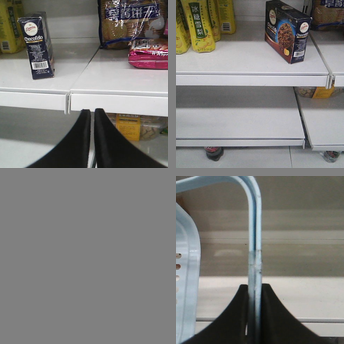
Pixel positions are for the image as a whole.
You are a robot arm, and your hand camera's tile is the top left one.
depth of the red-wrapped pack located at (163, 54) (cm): 30.7
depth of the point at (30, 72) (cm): 40.7
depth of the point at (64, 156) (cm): 6.5
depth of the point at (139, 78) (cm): 30.5
